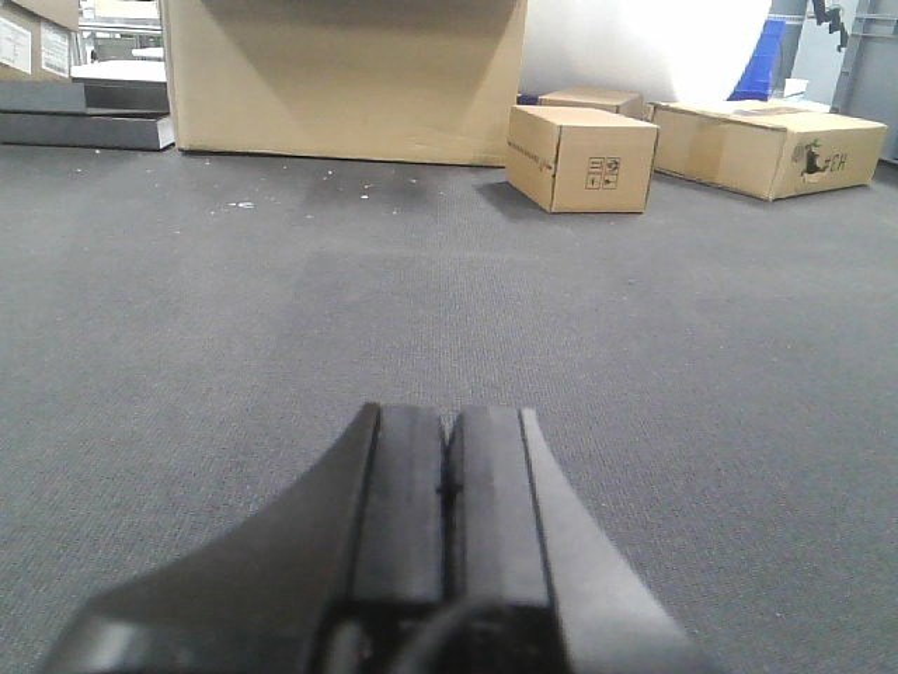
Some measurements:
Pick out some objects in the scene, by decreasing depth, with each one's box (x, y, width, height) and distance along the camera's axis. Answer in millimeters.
1. white plastic bag: [521, 0, 249, 101], 989 mm
2. small brown cardboard box: [539, 87, 105, 32], 929 mm
3. large brown cardboard box: [0, 0, 72, 80], 890 mm
4. large brown cardboard box: [161, 0, 365, 166], 883 mm
5. small brown cardboard box: [652, 101, 235, 100], 837 mm
6. small brown cardboard box: [507, 105, 151, 107], 716 mm

